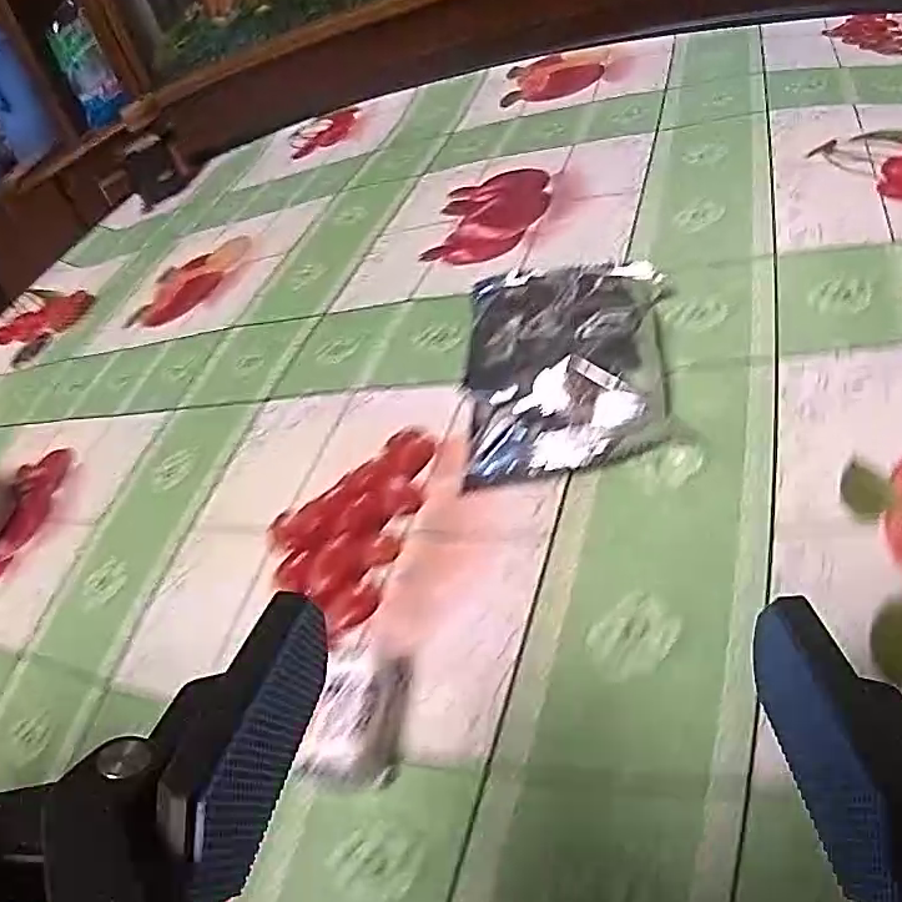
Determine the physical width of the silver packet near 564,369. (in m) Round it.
0.06 m wide.
